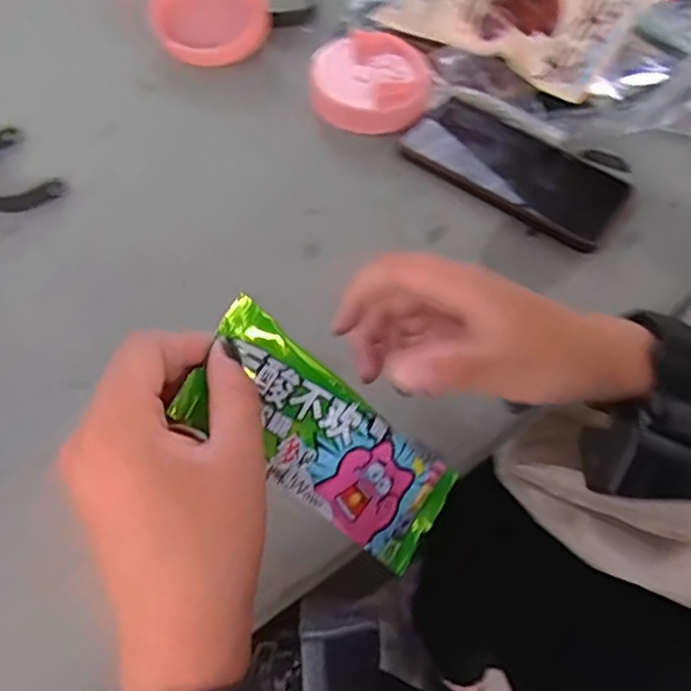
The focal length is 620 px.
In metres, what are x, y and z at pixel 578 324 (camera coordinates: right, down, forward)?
(0.107, -0.010, 0.287)

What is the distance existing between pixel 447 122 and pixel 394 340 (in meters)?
0.25

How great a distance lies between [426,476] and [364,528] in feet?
0.13

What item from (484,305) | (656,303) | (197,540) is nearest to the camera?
(197,540)

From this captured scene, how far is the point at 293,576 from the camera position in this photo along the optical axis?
32.8 cm

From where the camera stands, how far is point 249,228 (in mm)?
481

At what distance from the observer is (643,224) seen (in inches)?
17.68

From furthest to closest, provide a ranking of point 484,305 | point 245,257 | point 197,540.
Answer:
1. point 245,257
2. point 484,305
3. point 197,540

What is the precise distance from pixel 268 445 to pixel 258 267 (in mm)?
237

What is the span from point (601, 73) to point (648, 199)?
0.368ft

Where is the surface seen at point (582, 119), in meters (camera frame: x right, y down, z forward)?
(0.188, -0.179, 0.496)

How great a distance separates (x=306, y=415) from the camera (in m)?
0.28

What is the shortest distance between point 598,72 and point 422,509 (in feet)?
1.24

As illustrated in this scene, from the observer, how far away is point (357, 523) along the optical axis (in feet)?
0.96

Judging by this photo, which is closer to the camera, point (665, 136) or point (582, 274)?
point (582, 274)

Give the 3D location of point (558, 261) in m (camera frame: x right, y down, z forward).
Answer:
(0.149, -0.059, 0.437)

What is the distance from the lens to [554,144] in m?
0.48

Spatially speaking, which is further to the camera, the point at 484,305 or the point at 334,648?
the point at 484,305

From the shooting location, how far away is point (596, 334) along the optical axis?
0.29 m

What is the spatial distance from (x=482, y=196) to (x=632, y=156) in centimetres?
13.7

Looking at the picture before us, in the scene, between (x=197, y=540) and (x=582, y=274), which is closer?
(x=197, y=540)

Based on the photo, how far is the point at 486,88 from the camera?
19.43 inches

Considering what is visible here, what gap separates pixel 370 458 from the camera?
11.38 inches
